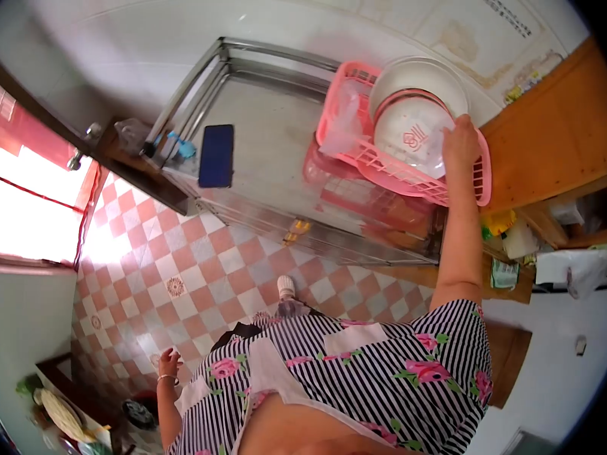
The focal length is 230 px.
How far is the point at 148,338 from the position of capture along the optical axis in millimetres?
1199

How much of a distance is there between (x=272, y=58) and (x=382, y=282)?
147.0 cm

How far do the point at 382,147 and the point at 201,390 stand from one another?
572 mm

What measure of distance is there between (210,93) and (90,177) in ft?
5.285

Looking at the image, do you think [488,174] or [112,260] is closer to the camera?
[488,174]

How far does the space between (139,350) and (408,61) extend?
2003mm

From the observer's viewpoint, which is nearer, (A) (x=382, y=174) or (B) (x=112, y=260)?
(A) (x=382, y=174)

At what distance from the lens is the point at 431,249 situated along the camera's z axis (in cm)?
62.5

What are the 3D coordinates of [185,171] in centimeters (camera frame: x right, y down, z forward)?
(-32.0, -15.2, 56.3)

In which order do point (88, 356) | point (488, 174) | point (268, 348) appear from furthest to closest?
point (88, 356) → point (488, 174) → point (268, 348)

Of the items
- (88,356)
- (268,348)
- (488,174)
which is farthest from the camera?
(88,356)

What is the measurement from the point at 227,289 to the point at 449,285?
128.1 cm

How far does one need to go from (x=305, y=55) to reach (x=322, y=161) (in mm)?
316

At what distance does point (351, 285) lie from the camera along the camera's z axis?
148.1 cm

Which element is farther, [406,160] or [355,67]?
[406,160]

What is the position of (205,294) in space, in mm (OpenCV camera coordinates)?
(-608, 428, 1333)

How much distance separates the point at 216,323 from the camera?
4.333ft

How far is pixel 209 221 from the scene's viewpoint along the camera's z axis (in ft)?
4.603

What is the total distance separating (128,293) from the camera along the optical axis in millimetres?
1230

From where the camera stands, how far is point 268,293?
1.418 meters

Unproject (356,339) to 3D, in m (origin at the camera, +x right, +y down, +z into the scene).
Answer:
(0.072, 0.147, 0.277)

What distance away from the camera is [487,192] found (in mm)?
423

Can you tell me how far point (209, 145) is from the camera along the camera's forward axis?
487mm
